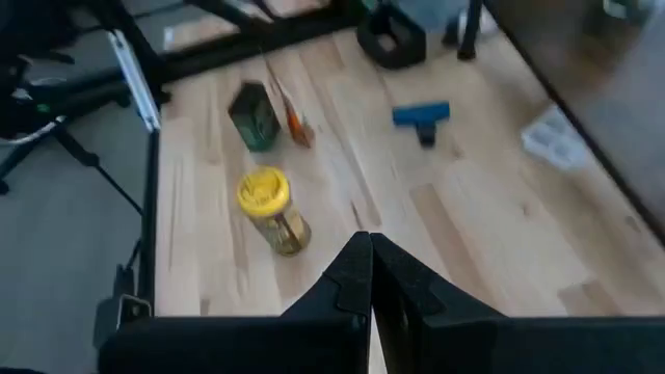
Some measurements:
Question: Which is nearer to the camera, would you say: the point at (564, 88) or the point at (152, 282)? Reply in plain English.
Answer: For the point at (564, 88) versus the point at (152, 282), closer to the camera is the point at (564, 88).

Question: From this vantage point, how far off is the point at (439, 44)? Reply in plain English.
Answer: The distance between the lens and the point at (439, 44) is 54.2 centimetres.

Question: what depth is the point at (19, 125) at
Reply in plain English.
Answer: Seen from the camera, the point at (19, 125) lies at a depth of 57.7 centimetres.

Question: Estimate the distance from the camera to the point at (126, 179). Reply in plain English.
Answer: The distance from the camera to the point at (126, 179) comes out to 148.3 centimetres.

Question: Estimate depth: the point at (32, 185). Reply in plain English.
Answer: Seen from the camera, the point at (32, 185) lies at a depth of 157.2 centimetres.

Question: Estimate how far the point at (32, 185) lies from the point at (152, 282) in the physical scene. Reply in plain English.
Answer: The distance from the point at (152, 282) to the point at (32, 185) is 171.2 centimetres.

